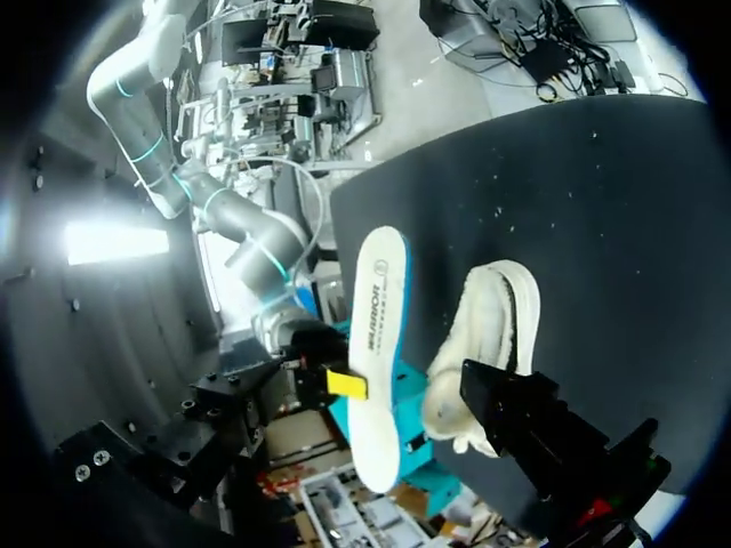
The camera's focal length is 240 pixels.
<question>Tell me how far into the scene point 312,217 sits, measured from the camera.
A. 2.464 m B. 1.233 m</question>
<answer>B.</answer>
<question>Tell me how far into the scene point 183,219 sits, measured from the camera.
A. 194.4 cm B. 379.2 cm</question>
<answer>B.</answer>
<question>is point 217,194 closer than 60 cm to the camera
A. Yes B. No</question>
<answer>A.</answer>
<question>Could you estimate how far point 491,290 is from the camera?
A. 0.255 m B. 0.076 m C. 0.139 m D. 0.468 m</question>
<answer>A.</answer>
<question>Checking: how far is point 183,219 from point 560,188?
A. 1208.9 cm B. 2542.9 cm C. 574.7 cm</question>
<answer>C.</answer>
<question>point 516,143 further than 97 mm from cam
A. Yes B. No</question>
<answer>A.</answer>
